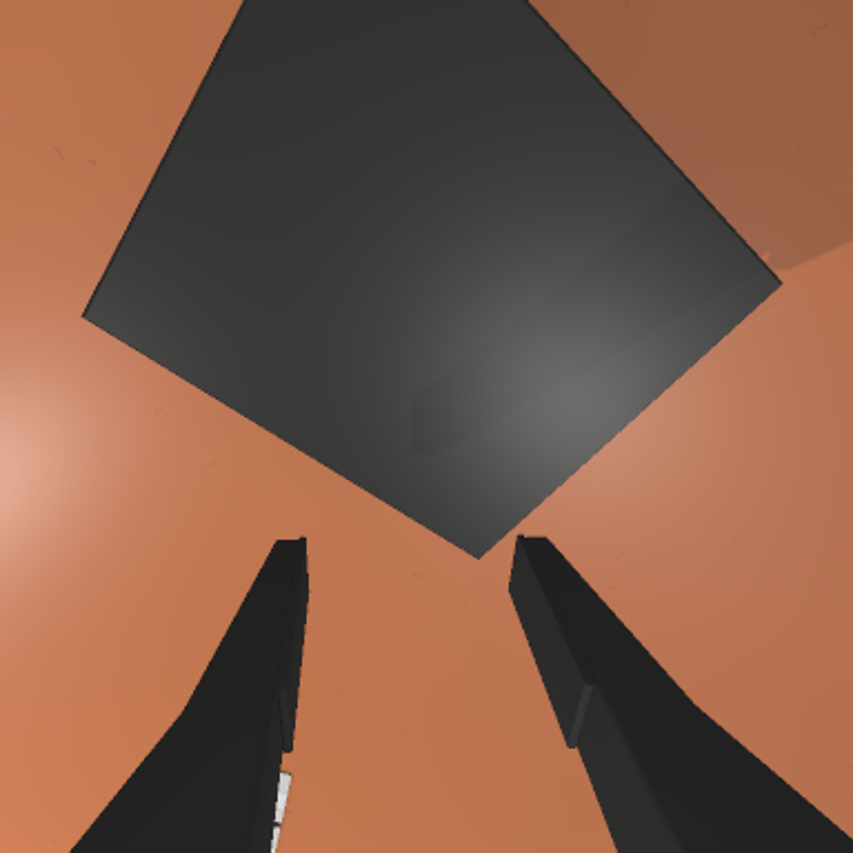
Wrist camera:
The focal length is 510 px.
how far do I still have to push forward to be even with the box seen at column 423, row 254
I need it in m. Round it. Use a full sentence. The box seen at column 423, row 254 lies ahead of the gripper tips, along the gripper axis, by 0.02 m.
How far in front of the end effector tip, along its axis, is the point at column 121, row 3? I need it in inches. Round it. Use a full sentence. The forward offset of the point at column 121, row 3 from the gripper's fingertips along the approach axis is 2 in.
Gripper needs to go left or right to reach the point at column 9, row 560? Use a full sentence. The lateral correction needed for the point at column 9, row 560 is to the left.
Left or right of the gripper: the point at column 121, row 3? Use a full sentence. The lateral correction needed for the point at column 121, row 3 is to the left.
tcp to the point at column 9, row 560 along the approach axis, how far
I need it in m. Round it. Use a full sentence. Looking down the gripper's axis, the fingertips are behind the point at column 9, row 560 by 0.06 m.
